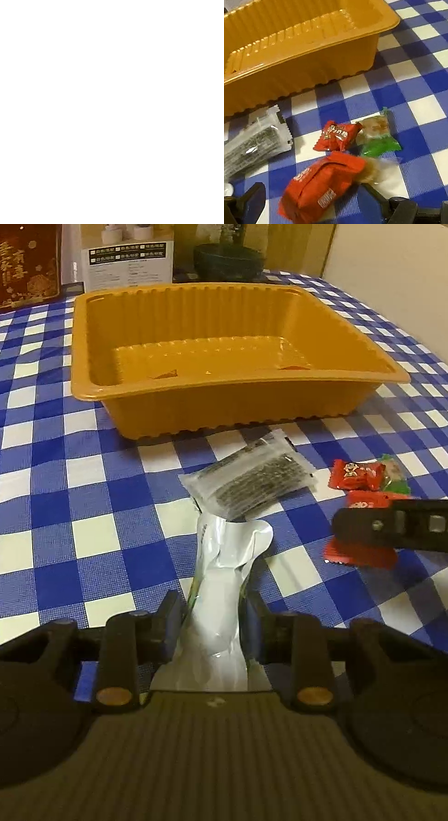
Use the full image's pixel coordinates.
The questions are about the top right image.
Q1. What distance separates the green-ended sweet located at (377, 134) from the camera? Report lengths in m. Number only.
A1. 0.182

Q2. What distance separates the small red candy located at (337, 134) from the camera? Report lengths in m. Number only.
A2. 0.190

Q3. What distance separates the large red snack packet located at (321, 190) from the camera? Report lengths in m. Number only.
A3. 0.152

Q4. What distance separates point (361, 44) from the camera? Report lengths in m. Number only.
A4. 0.214

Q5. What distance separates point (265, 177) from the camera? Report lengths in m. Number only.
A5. 0.202

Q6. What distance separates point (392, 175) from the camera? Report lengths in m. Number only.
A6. 0.173

